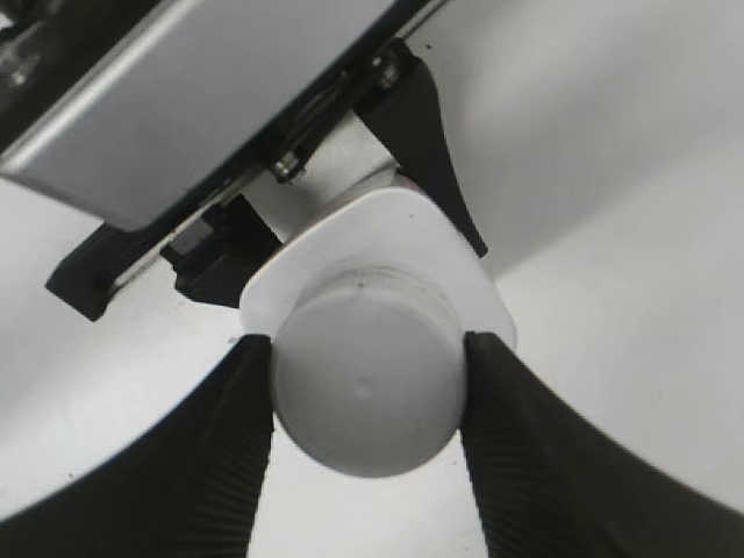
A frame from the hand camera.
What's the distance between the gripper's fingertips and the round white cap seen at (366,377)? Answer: The gap is 0.015 m.
